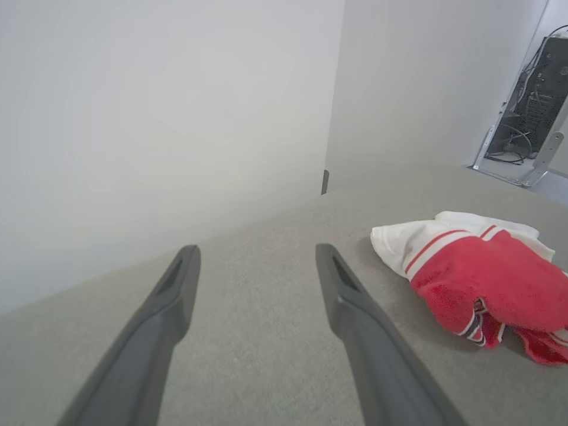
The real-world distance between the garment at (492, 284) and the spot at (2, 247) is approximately 592 mm.
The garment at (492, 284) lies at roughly 257 mm from the camera.
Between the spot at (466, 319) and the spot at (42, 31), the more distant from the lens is the spot at (42, 31).
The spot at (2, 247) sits 373 mm from the camera.
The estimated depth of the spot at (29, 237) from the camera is 395 mm.
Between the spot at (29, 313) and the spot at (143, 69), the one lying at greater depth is the spot at (143, 69).
